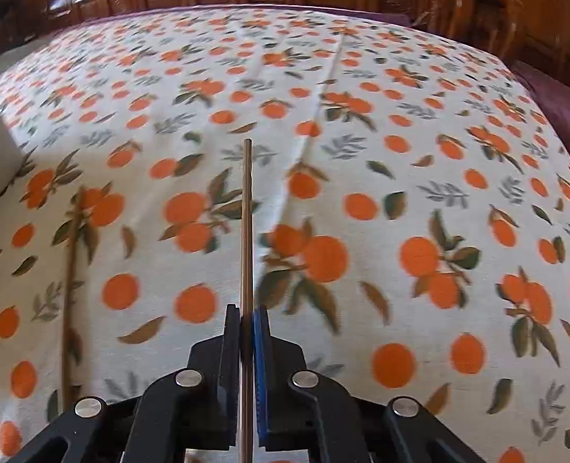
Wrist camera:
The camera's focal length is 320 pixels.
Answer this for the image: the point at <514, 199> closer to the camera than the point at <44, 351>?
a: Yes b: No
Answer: b: No
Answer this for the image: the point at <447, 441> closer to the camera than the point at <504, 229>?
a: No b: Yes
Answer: b: Yes
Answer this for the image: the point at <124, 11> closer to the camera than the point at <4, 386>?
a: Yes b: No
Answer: b: No
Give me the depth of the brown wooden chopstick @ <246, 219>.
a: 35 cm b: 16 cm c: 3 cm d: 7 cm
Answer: b: 16 cm
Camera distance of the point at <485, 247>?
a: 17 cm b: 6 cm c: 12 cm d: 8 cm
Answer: a: 17 cm
